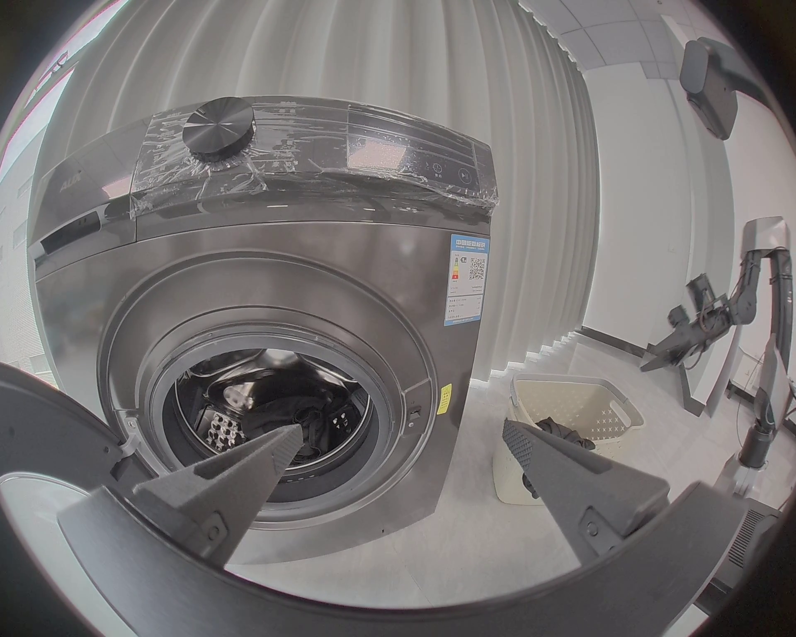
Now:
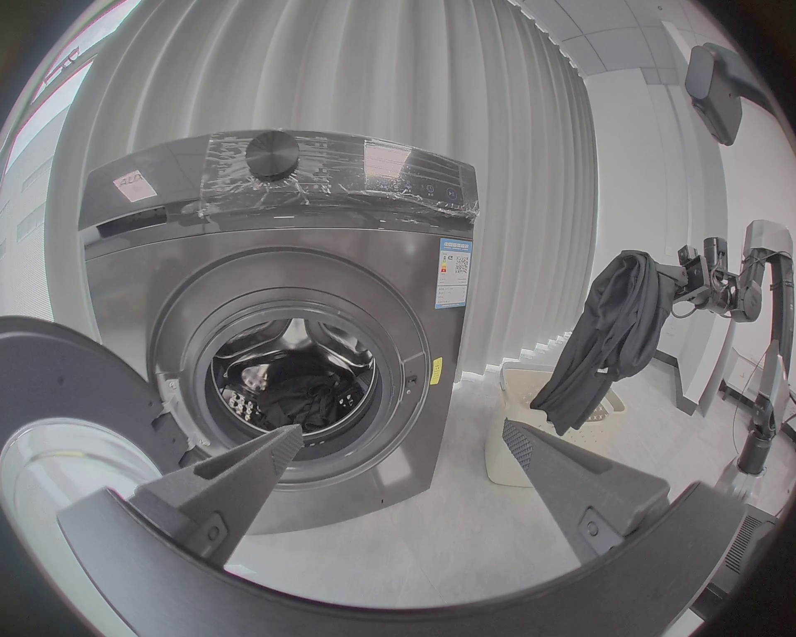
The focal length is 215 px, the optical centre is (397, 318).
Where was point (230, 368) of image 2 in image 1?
[210, 388]
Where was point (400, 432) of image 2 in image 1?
[401, 466]
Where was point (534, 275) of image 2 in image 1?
[540, 275]
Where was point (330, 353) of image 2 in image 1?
[320, 369]
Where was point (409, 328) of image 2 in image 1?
[412, 351]
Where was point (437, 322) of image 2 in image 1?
[446, 340]
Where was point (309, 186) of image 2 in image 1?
[266, 164]
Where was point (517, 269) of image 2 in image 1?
[523, 269]
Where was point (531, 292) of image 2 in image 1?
[537, 293]
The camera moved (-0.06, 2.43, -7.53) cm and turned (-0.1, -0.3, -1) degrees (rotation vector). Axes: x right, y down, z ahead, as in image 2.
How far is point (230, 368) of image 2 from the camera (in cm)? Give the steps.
Match in image 1: (210, 388)
Lens distortion: too large to triangulate
Depth ~ 50.4 cm
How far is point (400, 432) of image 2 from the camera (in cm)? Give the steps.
Match in image 1: (401, 466)
Lens distortion: too large to triangulate
Depth ~ 40.7 cm
